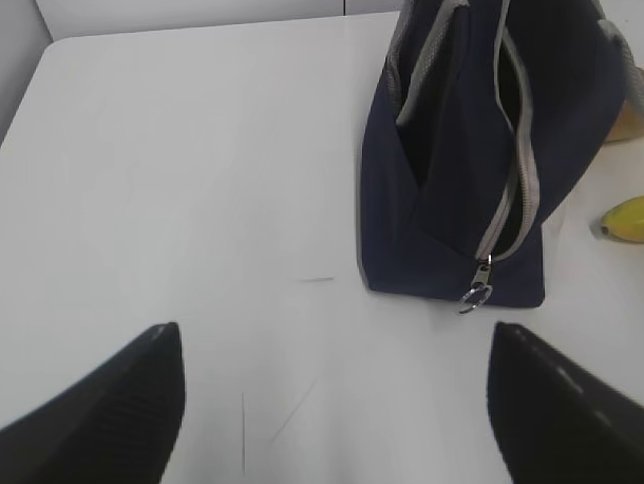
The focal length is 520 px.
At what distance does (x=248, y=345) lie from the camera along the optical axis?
1.134 ft

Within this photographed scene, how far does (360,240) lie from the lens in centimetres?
39.7

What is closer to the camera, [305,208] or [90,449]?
[90,449]

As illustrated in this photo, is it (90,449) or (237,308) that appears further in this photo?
(237,308)

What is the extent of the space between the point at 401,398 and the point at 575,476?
246mm

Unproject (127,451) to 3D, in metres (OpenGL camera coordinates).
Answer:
(-0.034, -0.037, -0.093)

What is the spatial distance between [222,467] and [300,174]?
22.7cm

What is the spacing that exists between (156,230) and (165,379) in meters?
0.311

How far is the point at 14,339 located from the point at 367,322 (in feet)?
0.788

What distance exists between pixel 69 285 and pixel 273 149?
0.193 meters

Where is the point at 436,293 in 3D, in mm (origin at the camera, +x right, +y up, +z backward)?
(77, -34, -351)

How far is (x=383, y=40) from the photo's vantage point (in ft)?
1.742

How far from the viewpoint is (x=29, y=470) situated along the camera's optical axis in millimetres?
66

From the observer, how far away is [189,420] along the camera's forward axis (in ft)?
1.047

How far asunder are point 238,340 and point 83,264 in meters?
0.137

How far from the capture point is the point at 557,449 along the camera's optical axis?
0.089 meters

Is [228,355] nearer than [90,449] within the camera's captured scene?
No

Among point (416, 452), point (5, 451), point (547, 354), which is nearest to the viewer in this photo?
point (5, 451)

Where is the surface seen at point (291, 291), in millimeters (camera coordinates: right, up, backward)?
(-21, -35, -368)

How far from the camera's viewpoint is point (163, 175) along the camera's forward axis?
0.435 metres

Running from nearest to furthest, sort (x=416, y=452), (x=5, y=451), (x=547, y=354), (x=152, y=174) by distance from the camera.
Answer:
1. (x=5, y=451)
2. (x=547, y=354)
3. (x=416, y=452)
4. (x=152, y=174)

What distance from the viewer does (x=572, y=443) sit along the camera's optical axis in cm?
8.4

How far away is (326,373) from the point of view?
333 mm
